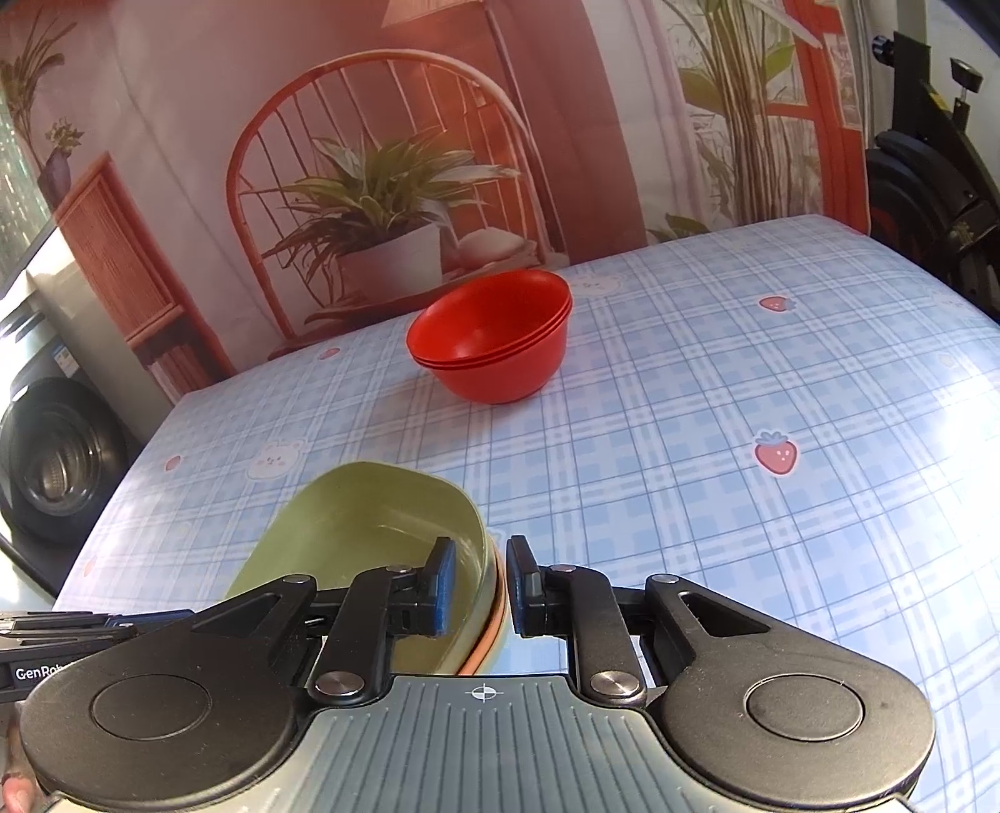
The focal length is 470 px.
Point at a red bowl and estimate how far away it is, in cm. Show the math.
Position in the image: (508, 379)
Opposite edges: (452, 392), (564, 351)
Apparent span = √((564 − 452)² + (392 − 351)²) = 119 px
Real span ≈ 8.0 cm
Depth = focal length × real span ÷ apparent span = 470 × 8.0 ÷ 119 = 31.6 cm
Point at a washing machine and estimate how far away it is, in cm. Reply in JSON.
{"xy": [81, 475], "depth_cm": 105.9}
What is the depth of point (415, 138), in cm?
47.9
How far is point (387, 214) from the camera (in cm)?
54.5
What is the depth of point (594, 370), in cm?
32.4
